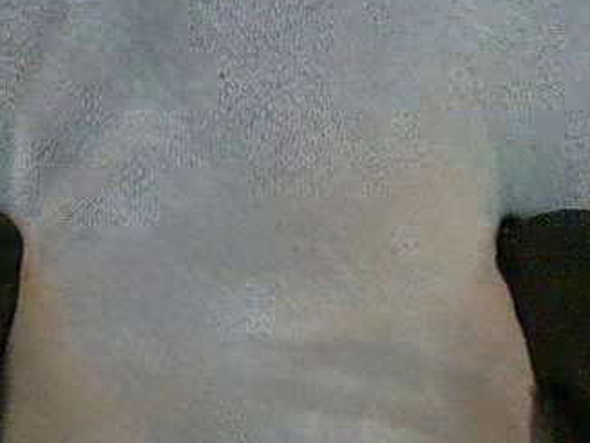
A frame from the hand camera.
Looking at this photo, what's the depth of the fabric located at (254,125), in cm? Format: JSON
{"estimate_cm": 9.1}
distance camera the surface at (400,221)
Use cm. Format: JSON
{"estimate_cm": 9.5}
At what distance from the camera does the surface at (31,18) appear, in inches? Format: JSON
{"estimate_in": 3.4}
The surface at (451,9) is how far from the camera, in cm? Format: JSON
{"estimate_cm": 9.2}
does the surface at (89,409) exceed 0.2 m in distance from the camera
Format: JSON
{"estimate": false}
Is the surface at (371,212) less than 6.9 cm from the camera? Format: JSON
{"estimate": false}
